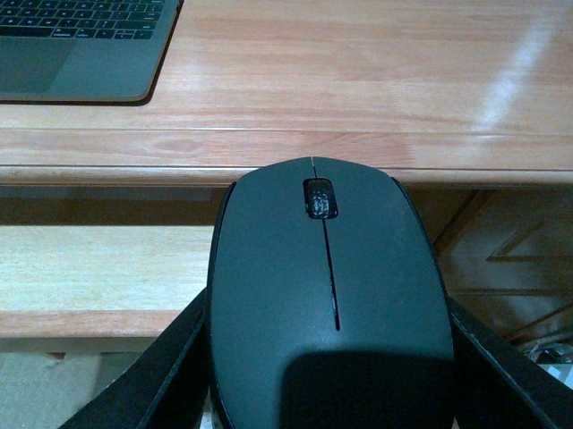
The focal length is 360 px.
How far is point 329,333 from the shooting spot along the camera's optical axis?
73mm

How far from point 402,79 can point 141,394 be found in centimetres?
30.0

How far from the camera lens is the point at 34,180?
0.216m

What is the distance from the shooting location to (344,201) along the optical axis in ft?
0.306

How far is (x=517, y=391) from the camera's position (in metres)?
0.063

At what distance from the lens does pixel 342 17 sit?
0.347m

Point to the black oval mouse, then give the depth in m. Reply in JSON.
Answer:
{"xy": [328, 295], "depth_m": 0.078}

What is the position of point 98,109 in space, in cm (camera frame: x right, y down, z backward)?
(-13.4, -7.8, -25.3)

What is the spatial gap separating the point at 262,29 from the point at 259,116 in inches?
4.96

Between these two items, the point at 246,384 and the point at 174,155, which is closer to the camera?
the point at 246,384

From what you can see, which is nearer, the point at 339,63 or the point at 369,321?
the point at 369,321

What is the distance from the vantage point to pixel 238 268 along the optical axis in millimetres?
83

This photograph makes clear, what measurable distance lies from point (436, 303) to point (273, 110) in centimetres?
21.1

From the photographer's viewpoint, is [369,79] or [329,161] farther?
[369,79]

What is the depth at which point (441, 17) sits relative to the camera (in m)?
0.357

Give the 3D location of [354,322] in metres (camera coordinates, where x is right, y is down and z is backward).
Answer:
(0.014, 0.022, -0.075)

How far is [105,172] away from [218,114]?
0.087 m

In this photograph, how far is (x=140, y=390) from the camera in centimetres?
6.3
